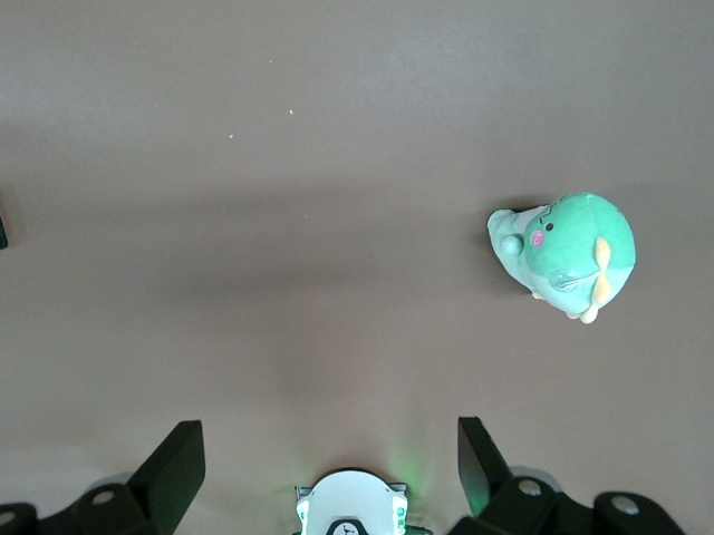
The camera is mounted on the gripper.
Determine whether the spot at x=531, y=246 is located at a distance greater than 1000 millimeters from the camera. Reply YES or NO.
NO
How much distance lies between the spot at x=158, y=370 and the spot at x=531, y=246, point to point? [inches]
roughly 22.1 inches
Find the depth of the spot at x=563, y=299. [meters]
I'd estimate 0.437 meters.
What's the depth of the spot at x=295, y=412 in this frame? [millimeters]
683 millimeters from the camera.
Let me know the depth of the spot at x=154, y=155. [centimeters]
It's 55.4 centimeters away.
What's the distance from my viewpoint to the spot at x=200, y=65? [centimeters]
The depth is 51.8 centimeters.
